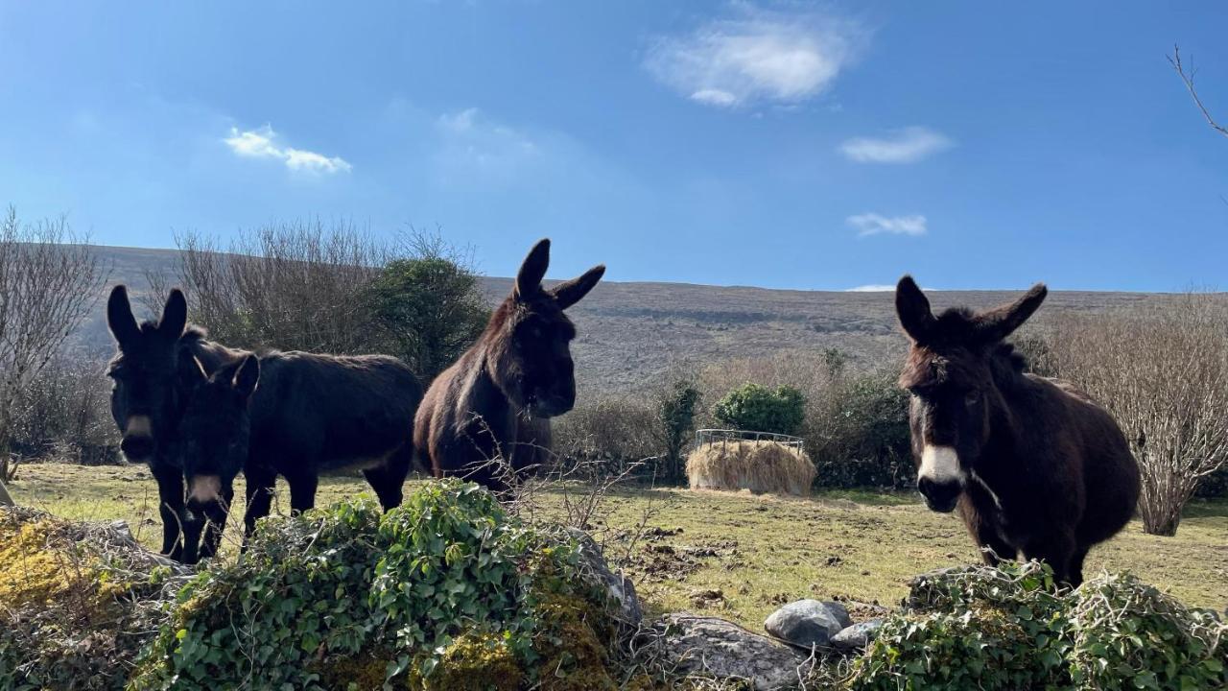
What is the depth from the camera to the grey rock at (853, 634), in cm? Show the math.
Edge pixels: (830, 640), (880, 628)
Actual size across the line of sight ≈ 28.3 cm
Size in the image = √((880 - 830)² + (640 - 628)²) = 51 px
Focal length ≈ 730 px
Depth = focal length × actual size / size in the image = 730 × 28.3 / 51 = 405.1 cm
